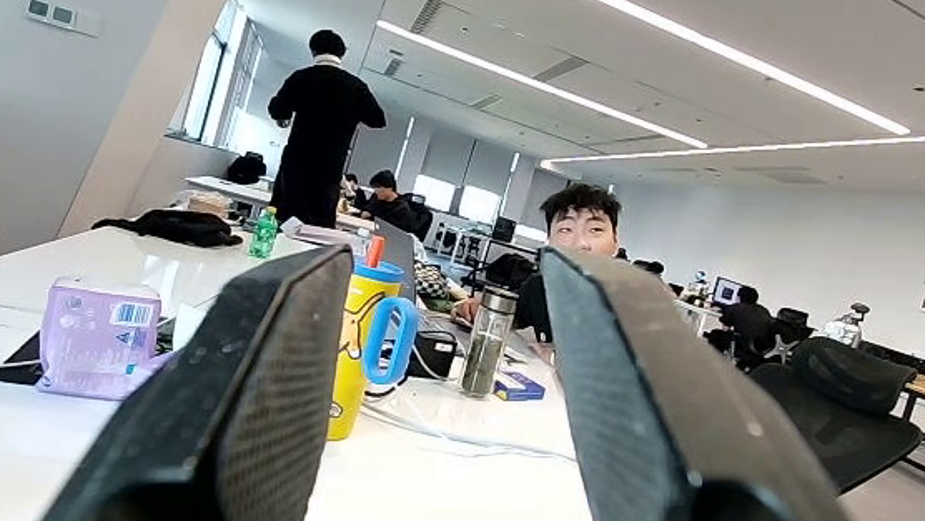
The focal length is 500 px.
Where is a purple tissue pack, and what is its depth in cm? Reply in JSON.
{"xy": [100, 328], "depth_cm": 50.5}
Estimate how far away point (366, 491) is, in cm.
49.8
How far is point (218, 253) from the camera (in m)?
1.355
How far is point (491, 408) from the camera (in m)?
0.811
